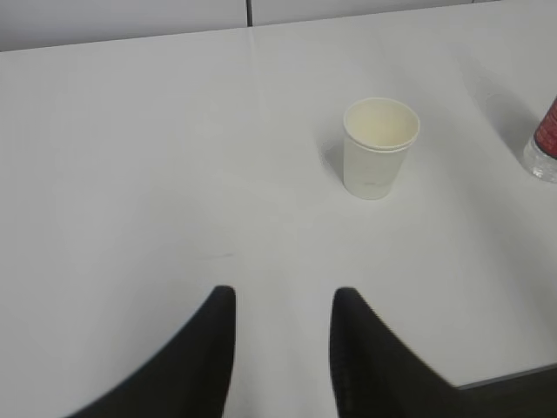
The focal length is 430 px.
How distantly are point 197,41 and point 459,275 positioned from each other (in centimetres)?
49.8

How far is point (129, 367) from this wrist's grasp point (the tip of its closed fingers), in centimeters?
27.4

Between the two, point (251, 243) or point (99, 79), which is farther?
point (99, 79)

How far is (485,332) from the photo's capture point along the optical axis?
1.170 feet

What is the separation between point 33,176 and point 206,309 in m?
0.457

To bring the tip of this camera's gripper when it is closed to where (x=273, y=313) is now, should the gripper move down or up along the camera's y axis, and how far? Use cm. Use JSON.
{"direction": "down", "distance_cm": 7.0}

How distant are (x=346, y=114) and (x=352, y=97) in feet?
0.545

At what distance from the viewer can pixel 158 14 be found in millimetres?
663

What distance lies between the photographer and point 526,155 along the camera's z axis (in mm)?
478

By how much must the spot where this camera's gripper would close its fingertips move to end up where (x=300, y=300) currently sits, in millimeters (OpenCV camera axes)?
(17, 62, 257)

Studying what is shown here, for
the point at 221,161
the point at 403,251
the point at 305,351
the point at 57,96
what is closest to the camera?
the point at 305,351

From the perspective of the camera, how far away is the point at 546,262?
1.307ft

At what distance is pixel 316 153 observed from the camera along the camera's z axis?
496 millimetres

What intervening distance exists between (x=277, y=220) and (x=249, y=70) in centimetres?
26.9

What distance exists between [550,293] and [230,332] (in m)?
0.373

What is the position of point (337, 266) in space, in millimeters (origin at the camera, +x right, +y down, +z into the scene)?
(55, 67, 399)

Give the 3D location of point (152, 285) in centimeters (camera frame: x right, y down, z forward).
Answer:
(-11.4, 8.2, 38.9)

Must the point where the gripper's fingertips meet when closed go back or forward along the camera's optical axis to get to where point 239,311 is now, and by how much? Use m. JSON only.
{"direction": "forward", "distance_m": 0.251}

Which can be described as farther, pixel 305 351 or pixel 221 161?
pixel 221 161

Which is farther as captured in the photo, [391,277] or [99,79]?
[99,79]

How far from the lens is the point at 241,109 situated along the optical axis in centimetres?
54.9

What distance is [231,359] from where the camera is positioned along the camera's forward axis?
11.0cm

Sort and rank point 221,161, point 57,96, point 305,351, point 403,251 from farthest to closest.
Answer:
point 57,96 → point 221,161 → point 403,251 → point 305,351

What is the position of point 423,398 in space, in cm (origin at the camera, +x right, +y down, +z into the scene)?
(2.4, 3.3, 7.1)

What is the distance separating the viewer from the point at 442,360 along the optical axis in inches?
13.47

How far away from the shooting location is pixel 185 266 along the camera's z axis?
0.402 m

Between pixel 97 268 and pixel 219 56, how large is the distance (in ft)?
1.197
